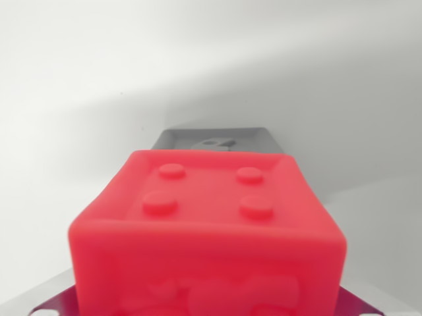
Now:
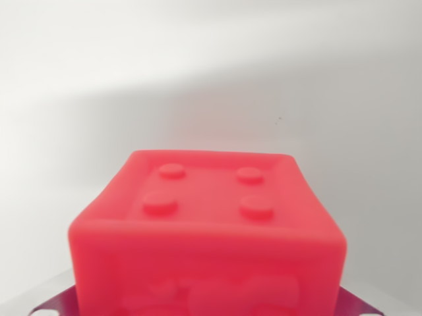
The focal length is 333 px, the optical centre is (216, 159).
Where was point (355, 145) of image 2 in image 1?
out of view
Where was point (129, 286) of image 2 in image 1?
moved
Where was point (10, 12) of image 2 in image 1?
out of view
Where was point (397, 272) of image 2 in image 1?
out of view
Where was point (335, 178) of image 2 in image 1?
out of view
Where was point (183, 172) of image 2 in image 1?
moved
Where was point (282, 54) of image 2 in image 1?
out of view
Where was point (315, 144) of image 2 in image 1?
out of view
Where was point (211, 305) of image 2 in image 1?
moved
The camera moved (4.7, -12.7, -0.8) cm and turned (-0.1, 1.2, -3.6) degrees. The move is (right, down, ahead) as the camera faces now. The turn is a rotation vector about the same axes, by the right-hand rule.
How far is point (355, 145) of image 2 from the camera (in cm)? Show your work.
In image 1: out of view, so can't triangulate
Depth by eye ≈ 14.8 cm
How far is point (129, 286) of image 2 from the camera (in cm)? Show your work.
In image 1: it moved, so can't triangulate
Depth by eye ≈ 7.2 cm
